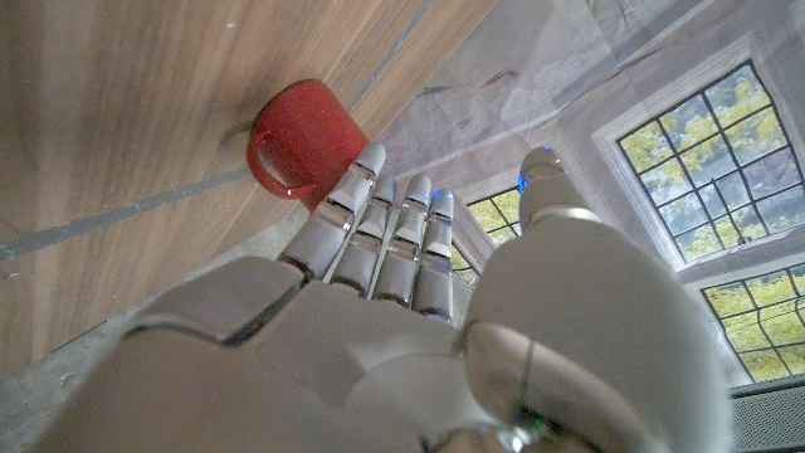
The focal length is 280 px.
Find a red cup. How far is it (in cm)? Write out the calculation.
Location: (308, 140)
Edges: (265, 186), (338, 100)
Apparent span = √((338 − 265)² + (186 − 100)²) = 113 px
Actual span ≈ 8.7 cm
Depth = focal length × actual span ÷ apparent span = 280 × 8.7 ÷ 113 = 21.6 cm
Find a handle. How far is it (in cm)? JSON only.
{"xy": [286, 193], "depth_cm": 20.2}
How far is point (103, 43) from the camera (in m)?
0.10
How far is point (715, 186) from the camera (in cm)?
45.3
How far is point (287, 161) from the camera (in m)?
0.21
